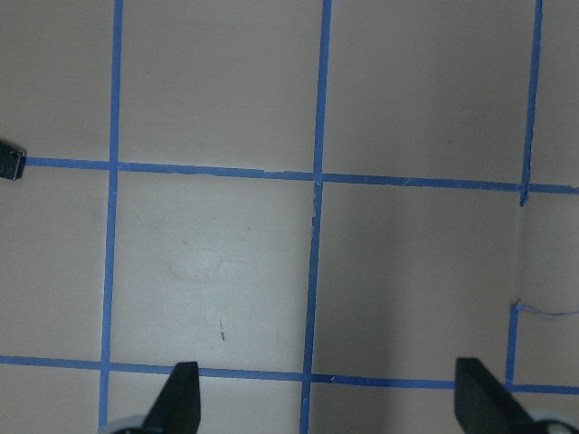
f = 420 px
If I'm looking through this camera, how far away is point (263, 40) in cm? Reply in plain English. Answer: Approximately 48.5 cm.
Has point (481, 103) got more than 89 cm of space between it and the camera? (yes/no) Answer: no
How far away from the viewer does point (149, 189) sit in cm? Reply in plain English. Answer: That's 49.3 cm.
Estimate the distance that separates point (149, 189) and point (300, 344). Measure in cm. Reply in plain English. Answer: Close to 25.6 cm.
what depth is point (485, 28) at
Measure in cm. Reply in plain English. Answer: Approximately 48.3 cm.
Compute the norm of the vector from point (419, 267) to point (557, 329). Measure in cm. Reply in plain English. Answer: I get 18.3 cm.
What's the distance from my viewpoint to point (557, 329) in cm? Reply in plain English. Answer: Close to 49.9 cm.
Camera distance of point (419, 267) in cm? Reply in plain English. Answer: Point (419, 267) sits about 49.6 cm away.
